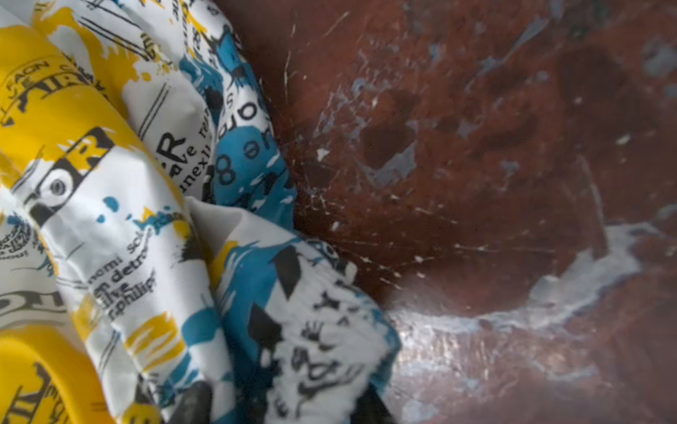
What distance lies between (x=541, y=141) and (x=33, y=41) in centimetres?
16.9

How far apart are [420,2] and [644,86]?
62mm

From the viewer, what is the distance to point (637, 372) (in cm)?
12.7

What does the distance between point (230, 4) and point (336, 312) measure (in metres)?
0.109

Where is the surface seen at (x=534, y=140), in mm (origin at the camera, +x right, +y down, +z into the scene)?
(55, -20, 118)

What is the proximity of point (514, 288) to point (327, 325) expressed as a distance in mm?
75

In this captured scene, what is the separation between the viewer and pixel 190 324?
0.087 meters

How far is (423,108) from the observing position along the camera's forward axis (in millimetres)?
122

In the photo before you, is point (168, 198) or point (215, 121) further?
point (215, 121)

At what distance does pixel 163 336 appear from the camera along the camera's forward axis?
0.291 feet

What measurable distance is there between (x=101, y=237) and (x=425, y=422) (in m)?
0.126

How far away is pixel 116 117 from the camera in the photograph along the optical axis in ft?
0.362

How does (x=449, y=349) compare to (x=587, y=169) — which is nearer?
(x=587, y=169)

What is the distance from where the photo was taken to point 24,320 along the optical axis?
105 millimetres

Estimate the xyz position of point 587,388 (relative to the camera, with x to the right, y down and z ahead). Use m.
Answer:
(0.073, 0.049, 0.131)

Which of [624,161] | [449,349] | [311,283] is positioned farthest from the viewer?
[449,349]

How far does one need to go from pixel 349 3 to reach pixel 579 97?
0.071 m

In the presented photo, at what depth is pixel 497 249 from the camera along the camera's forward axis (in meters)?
0.127

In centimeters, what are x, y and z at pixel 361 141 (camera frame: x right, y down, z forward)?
(0.7, -2.3, 12.9)

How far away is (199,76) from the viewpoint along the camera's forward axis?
127 mm

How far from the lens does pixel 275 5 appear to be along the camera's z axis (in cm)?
12.4

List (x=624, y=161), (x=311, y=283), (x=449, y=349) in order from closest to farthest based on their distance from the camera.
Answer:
(x=311, y=283)
(x=624, y=161)
(x=449, y=349)
